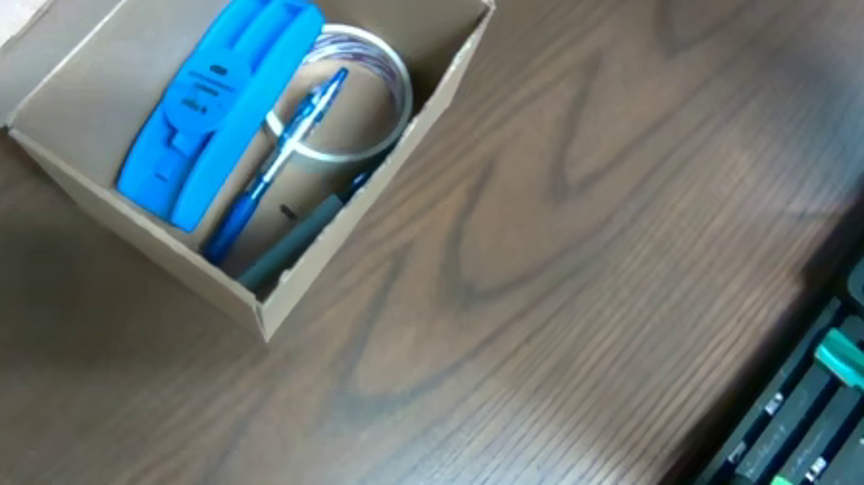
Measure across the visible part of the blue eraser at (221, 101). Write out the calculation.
Real size: about 5.3 cm
Edges: (178, 74), (259, 126)
Apparent size = sqrt((259 - 178)^2 + (126 - 74)^2) = 96 px
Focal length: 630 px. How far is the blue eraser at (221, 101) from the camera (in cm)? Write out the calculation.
Depth = focal length * real size / apparent size = 630 * 5.3 / 96 = 34.8 cm
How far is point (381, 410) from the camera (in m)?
0.354
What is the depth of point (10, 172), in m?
0.367
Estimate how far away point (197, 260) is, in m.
0.259
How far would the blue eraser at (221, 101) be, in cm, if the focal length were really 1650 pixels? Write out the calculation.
Depth = focal length * real size / apparent size = 1650 * 5.3 / 96 = 91.1 cm
